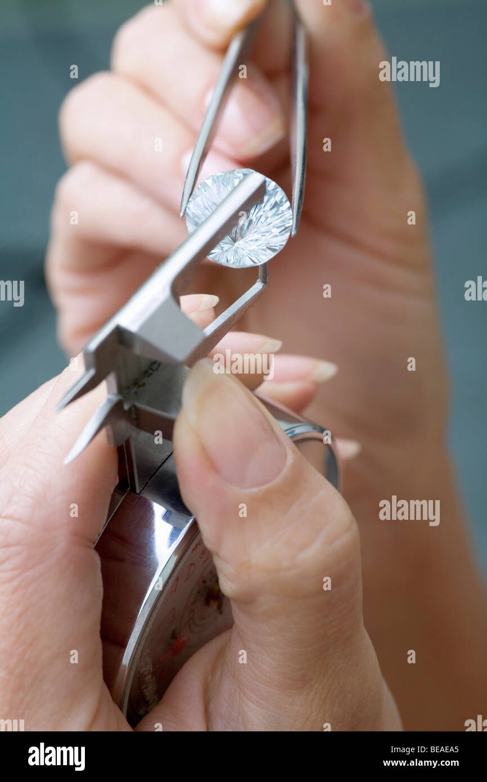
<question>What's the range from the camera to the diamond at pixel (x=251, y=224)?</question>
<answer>The depth is 0.137m.</answer>
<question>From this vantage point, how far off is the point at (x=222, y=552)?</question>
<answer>0.135m.</answer>
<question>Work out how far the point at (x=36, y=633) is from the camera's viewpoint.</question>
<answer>Roughly 0.134m.</answer>
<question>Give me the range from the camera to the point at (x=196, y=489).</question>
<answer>I'd estimate 0.131m.</answer>
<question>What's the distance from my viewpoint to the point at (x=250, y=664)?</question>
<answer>0.148m from the camera.</answer>
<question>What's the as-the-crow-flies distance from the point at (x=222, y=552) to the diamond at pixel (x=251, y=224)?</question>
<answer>0.041m or so.</answer>
